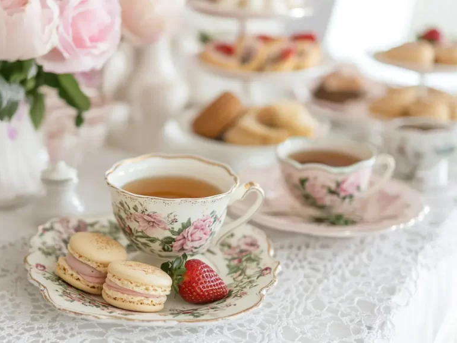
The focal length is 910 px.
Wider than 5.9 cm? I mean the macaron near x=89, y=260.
No

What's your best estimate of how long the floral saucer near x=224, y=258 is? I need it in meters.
It comes to about 0.17 m.

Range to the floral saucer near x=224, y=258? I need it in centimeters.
I'd estimate 68 cm.

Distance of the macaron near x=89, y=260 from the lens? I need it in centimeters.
The macaron near x=89, y=260 sits about 61 cm away.

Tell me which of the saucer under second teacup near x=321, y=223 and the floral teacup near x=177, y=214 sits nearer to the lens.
The floral teacup is closer to the camera.

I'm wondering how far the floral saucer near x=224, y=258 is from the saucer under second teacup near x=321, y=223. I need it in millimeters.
They're about 100 mm apart.

